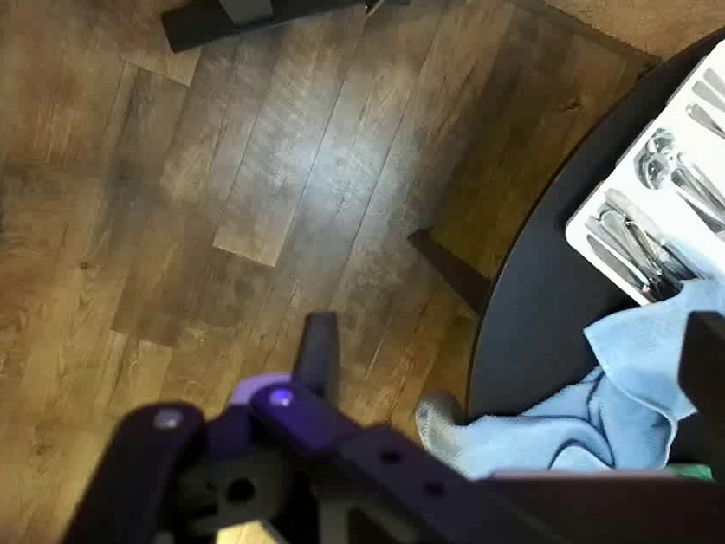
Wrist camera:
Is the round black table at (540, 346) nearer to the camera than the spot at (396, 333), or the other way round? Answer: the round black table at (540, 346)
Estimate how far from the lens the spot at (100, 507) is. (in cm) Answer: 9.0 centimetres
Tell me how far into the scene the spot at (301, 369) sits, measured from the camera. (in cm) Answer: 13.0 centimetres
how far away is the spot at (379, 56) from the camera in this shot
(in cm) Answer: 114.3 centimetres
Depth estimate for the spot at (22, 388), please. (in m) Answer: 1.224 metres
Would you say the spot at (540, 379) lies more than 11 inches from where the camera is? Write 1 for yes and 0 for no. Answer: 1
